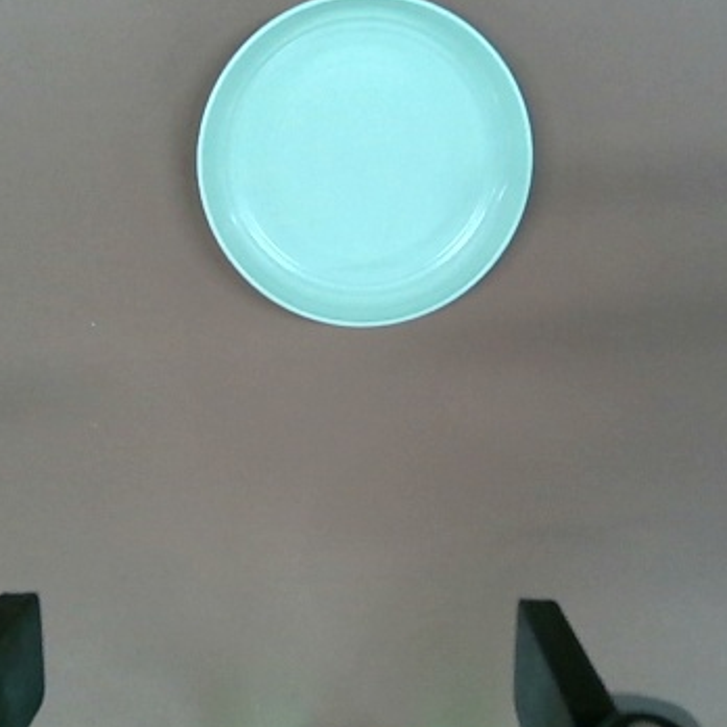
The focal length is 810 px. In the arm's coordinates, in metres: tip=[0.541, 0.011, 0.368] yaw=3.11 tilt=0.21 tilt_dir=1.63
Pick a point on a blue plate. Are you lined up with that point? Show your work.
Blue plate: at (368, 143)
Where the gripper would land: (305, 231)
Gap right in the picture: about 0.040 m
Gap up in the picture: about 0.054 m
Picture right, in the arm's axes = (cos(yaw), sin(yaw)) = (cos(3.11), sin(3.11)) = (-1.000, 0.032)
Picture up, in the arm's axes = (-sin(yaw), cos(yaw)) = (-0.032, -1.000)
Move = gap right * picture right + gap up * picture up = 0.040 * (-1.000, 0.032) + 0.054 * (-0.032, -1.000) = (-0.042, -0.053) m
Target = tip + move = (0.541, 0.011) + (-0.042, -0.053) = (0.499, -0.042) m
Distance to move = sqrt((-0.042)^2 + (-0.053)^2) = 0.068 m
Lined up (within 0.02 m)? 0.068 >= 0.02, so no
